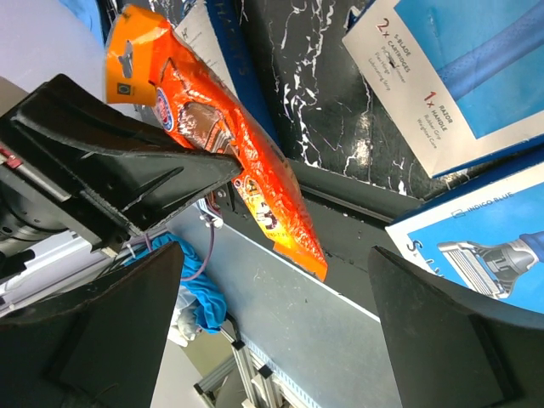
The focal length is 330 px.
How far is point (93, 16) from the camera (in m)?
0.59
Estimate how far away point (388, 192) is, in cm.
30.0
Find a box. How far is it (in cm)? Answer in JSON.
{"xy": [454, 71], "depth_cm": 18.2}
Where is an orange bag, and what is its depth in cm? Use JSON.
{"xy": [154, 70], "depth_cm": 18.1}
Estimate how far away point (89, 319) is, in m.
0.08
